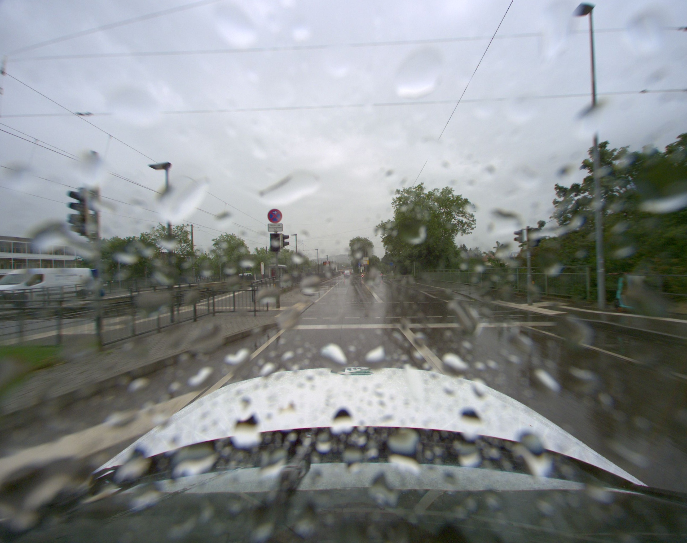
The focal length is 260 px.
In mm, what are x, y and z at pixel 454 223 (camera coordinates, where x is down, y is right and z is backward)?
(-5925, 13743, -33268)

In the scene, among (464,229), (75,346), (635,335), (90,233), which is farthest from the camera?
(464,229)

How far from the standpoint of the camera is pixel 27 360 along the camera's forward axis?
12.7ft

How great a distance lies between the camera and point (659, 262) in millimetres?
8775

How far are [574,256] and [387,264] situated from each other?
1438 inches

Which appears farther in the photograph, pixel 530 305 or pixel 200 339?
pixel 530 305

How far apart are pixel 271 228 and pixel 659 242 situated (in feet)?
47.7

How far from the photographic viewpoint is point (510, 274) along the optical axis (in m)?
15.6

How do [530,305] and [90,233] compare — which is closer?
[90,233]

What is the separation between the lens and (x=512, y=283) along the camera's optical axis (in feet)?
50.9

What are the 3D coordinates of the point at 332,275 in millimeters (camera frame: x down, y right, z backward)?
(1258, -3970, -63117)

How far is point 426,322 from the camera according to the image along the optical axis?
745 centimetres

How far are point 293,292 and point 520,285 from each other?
44.2 feet

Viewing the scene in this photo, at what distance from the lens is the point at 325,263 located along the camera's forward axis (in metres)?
56.0

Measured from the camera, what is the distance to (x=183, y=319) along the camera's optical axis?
7045 millimetres

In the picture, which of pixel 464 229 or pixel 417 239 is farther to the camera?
pixel 464 229

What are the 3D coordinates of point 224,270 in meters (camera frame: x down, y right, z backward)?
(0.11, -32.91, -68.21)

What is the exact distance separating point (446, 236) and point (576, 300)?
25.2 m

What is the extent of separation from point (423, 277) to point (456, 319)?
96.4ft

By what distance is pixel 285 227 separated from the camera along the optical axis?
10541mm

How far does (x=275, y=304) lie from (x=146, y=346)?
6.37m

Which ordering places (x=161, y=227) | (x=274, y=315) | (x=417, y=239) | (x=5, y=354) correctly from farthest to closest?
(x=161, y=227) → (x=417, y=239) → (x=274, y=315) → (x=5, y=354)

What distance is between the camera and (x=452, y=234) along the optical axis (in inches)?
1331
